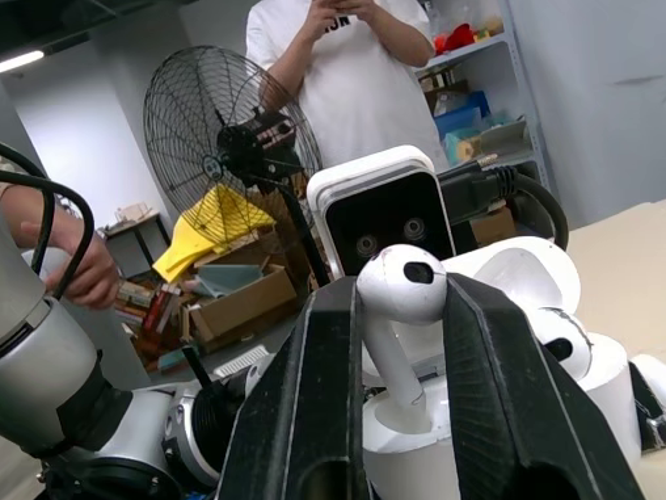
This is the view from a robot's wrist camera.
<question>What's the distance to the earbud at column 403, row 282 from the camera position? In centimeters, please.</question>
<answer>9.4 cm.</answer>
<question>What's the distance to point column 180, row 408 from the camera position? In centimeters, please.</question>
<answer>30.0 cm.</answer>
<question>What's the distance to point column 348, row 215 from the camera position? In centimeters, please.</question>
<answer>17.4 cm.</answer>
<question>What's the distance to point column 30, row 356 from the camera position? In centimeters, please.</question>
<answer>25.2 cm.</answer>
<question>What's the distance to point column 334, row 183 from the camera position? In centimeters, please.</question>
<answer>17.6 cm.</answer>
<question>What's the distance to point column 164, row 403 from the camera position? In centimeters, please.</question>
<answer>30.9 cm.</answer>
